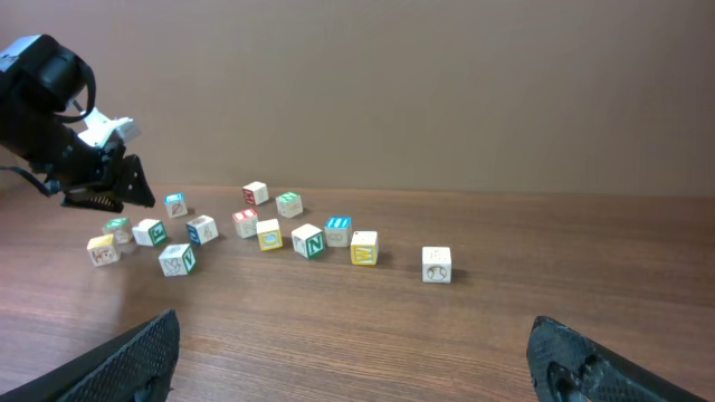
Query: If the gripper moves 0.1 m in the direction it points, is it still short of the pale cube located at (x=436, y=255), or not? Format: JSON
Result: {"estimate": true}
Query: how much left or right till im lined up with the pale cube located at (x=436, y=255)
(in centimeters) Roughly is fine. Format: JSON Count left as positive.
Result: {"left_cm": -9}
